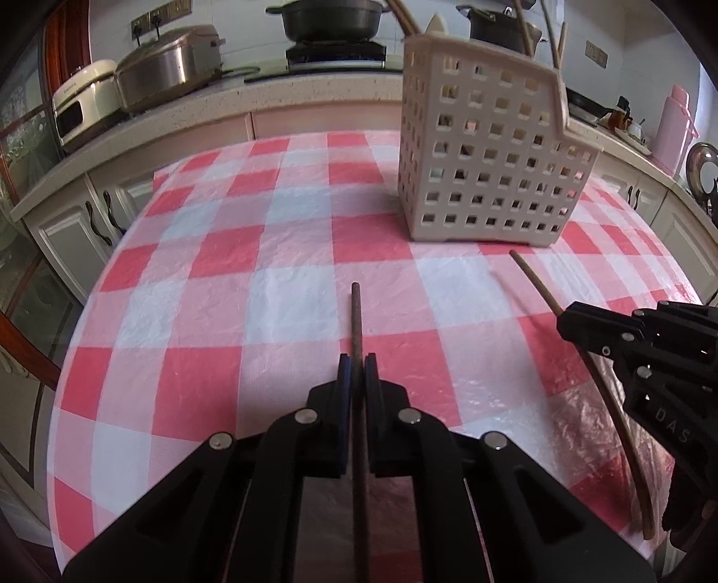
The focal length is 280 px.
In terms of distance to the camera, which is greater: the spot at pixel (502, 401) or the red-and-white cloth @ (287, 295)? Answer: the red-and-white cloth @ (287, 295)
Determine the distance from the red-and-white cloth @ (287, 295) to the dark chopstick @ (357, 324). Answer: 50mm
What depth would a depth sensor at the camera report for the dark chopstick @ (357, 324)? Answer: 153mm
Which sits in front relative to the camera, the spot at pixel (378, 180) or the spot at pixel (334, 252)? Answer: the spot at pixel (334, 252)
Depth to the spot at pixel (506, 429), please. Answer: 116mm
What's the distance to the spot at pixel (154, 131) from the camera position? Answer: 294mm
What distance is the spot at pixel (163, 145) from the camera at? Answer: 329mm
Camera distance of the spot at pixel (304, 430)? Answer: 73mm
